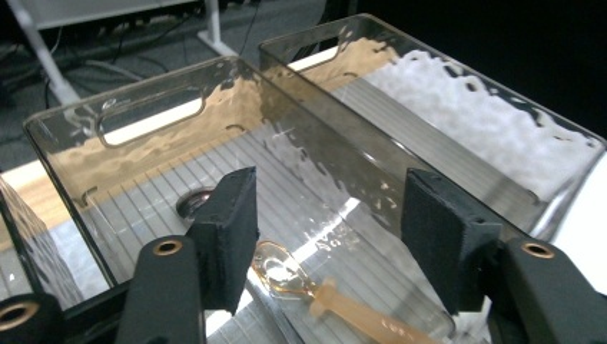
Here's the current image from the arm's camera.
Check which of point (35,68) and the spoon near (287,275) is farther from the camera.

point (35,68)

